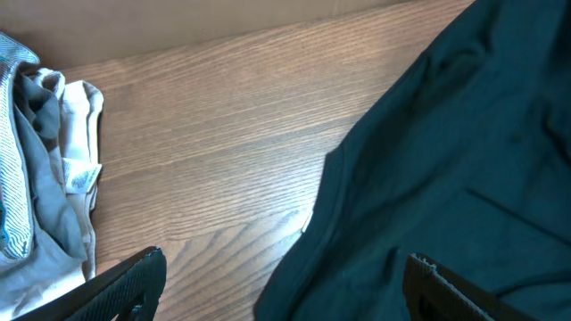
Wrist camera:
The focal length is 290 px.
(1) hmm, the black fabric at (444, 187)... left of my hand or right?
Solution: Confirmed: right.
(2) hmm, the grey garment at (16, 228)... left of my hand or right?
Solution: Confirmed: left.
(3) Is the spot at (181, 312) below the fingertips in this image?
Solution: Yes.
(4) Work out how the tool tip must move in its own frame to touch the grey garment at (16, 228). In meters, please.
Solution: The fingertips will meet the grey garment at (16, 228) after a gripper-frame move of 0.19 meters to the left, 0.06 meters down and 0.09 meters forward.
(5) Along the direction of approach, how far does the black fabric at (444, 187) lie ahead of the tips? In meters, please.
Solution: About 0.21 meters along the axis.
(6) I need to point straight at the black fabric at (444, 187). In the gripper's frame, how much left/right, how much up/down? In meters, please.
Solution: Go 0.18 meters to the right and 0.10 meters down.
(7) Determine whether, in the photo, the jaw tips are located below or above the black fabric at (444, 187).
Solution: The jaw tips appear below the black fabric at (444, 187) in the photo.
